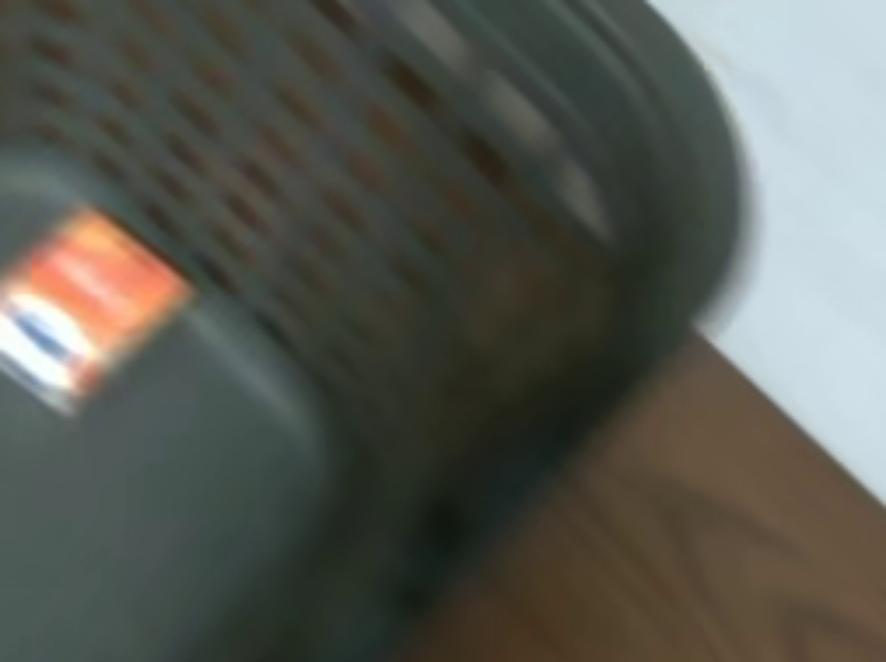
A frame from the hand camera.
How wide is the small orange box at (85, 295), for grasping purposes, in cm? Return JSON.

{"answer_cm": 7.8}

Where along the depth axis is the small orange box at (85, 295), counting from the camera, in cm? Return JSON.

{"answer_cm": 47.2}

